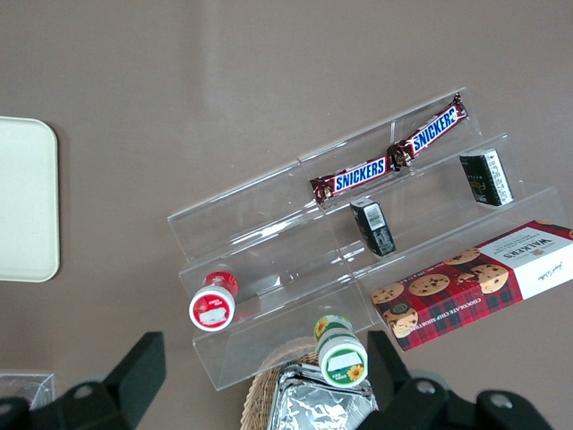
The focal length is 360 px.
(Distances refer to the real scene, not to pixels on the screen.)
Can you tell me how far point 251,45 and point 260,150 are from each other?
16.0cm

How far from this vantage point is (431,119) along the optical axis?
526mm

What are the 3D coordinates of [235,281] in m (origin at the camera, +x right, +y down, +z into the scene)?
(-0.075, 0.092, 0.469)

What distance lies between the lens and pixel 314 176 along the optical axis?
0.581 m

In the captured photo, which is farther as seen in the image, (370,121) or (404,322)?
(370,121)

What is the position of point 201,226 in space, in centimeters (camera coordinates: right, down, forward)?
(-14.7, 2.3, 57.9)

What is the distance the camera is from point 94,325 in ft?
1.946

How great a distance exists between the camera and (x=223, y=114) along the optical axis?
56.4 centimetres

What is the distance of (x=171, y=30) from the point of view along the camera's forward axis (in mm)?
546

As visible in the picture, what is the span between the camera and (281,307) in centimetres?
48.4

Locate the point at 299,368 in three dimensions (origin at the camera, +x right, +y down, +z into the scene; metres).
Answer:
(0.011, 0.233, 0.530)

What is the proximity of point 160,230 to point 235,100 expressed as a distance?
0.242 meters

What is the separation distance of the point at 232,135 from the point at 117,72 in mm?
197

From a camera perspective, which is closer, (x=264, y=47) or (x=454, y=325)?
(x=454, y=325)

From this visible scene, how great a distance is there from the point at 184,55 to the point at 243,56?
9.1cm

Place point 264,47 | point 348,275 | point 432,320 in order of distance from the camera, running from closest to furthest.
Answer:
point 432,320, point 348,275, point 264,47

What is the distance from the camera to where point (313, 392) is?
53.8cm

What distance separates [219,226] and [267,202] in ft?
0.284

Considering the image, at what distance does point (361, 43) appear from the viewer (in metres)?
0.561

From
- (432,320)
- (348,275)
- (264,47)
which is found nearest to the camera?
(432,320)

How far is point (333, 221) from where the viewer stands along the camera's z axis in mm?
599

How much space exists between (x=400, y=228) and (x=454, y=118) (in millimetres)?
192

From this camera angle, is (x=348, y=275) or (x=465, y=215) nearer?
(x=348, y=275)
